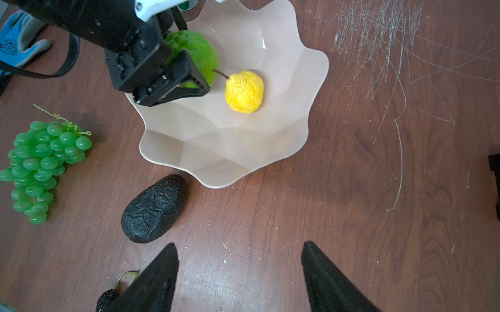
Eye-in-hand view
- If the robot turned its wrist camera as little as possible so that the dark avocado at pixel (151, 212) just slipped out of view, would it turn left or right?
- Right
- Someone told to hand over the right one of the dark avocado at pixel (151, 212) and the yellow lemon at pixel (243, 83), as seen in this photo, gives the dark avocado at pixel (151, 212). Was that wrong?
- Yes
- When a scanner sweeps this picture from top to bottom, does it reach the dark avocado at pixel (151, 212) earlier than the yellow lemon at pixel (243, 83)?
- No
